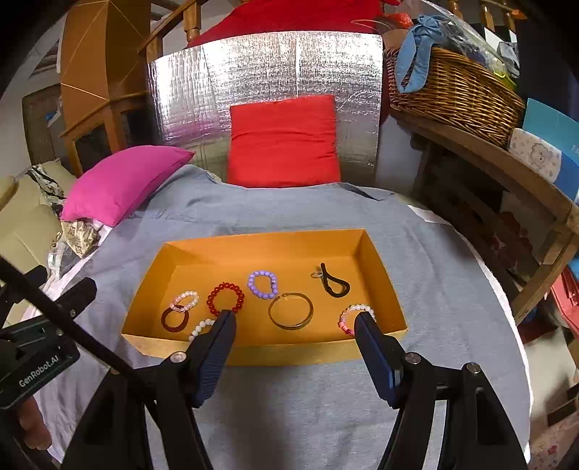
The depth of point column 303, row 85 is 68 centimetres.
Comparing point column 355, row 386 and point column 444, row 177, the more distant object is point column 444, row 177.
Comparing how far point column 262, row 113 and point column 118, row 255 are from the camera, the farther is point column 262, row 113.
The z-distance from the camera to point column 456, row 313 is 29 centimetres.
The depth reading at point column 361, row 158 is 87 centimetres.
